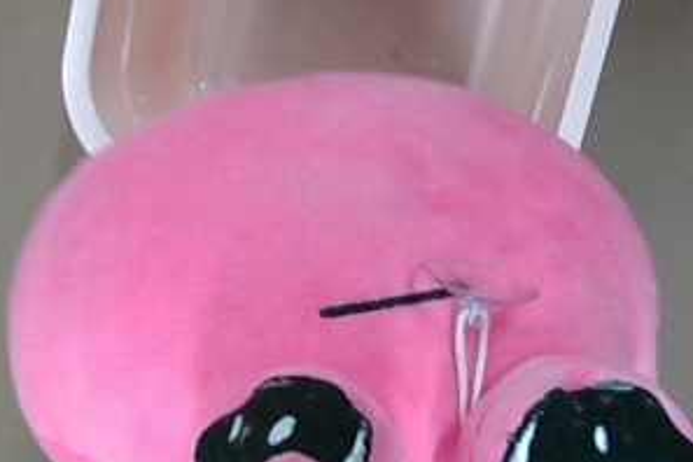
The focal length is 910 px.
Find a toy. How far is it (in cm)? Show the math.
Pixel: (327, 297)
Edge pixels: (47, 451), (653, 339)
Apparent size = √((653 − 47)² + (451 − 339)²) = 616 px
True size ≈ 14.1 cm
Depth = focal length × true size / apparent size = 910 × 14.1 / 616 = 20.8 cm
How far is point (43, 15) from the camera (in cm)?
51.8
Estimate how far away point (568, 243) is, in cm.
21.4
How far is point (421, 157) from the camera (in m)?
0.223
